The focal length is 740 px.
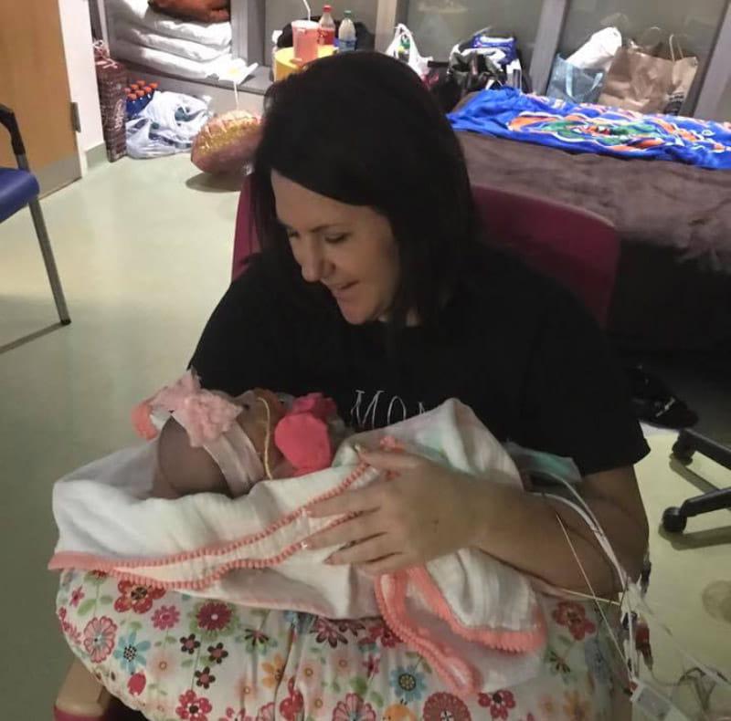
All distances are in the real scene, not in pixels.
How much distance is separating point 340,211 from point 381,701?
0.58m

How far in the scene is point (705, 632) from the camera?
1.68 meters

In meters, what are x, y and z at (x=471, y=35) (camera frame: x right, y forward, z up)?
(0.58, 4.02, 1.78)

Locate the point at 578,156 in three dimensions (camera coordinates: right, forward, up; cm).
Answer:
(84, 288, 80)

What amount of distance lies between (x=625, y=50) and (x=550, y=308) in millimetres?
3197

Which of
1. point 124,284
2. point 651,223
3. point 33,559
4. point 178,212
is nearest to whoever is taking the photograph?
point 33,559

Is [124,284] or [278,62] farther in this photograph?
[278,62]

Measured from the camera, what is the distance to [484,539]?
861 millimetres

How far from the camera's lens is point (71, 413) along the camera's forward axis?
2158 millimetres

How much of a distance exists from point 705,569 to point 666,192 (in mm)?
1365

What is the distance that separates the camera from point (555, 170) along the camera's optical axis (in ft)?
8.87

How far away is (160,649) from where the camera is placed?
2.69 feet

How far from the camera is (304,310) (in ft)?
3.60

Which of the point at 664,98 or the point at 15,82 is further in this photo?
the point at 664,98

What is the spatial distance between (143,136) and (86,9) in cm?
73

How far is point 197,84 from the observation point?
13.8 feet

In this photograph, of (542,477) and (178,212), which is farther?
(178,212)

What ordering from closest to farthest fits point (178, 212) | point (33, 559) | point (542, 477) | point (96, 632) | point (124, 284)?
point (96, 632)
point (542, 477)
point (33, 559)
point (124, 284)
point (178, 212)

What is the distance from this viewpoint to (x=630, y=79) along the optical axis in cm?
365

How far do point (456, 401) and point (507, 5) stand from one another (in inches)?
141

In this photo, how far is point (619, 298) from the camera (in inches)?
91.6

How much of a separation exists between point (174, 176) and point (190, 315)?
1323 mm

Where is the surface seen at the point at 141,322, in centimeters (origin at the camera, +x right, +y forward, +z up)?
(-79, 260, 13)
